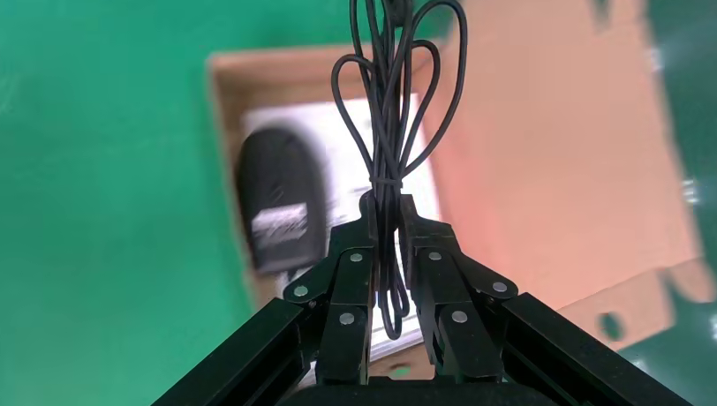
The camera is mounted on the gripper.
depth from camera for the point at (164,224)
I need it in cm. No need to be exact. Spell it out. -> Twenty-eight centimetres
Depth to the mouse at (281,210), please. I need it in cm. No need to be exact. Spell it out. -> Twenty-eight centimetres
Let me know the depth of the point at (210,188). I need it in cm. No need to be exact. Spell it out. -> Twenty-nine centimetres
